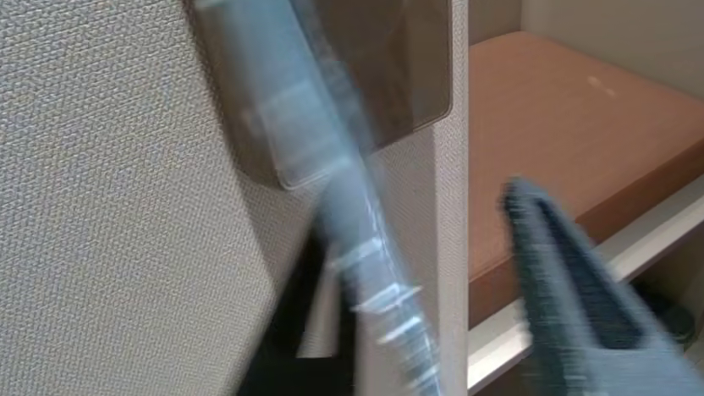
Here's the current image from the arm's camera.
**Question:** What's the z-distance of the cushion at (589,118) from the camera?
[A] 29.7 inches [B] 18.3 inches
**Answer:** A

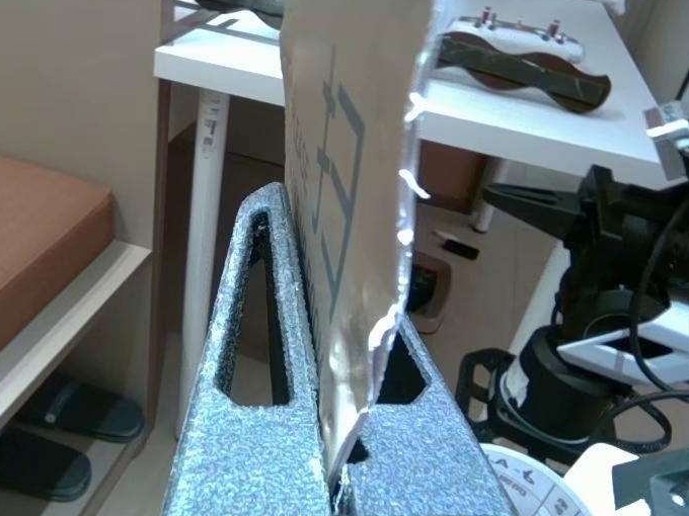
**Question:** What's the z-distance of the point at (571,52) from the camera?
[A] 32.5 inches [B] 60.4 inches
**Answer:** A

